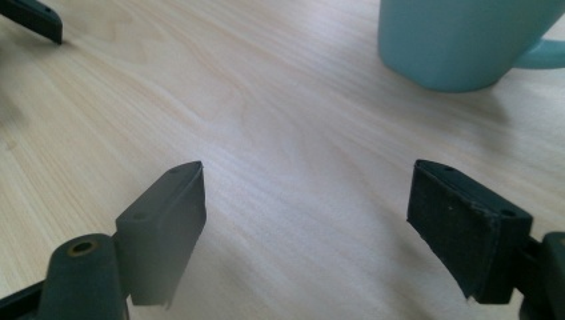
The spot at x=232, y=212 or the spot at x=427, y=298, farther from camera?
The spot at x=232, y=212 is further away.
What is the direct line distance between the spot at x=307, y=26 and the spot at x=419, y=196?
It comes to 14.6 cm.
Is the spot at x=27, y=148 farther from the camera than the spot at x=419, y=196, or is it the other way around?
The more distant is the spot at x=27, y=148.
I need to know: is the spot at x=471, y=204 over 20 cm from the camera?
no
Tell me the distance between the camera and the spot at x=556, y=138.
I'd estimate 13.1 cm.
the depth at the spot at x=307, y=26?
Around 19.3 cm.
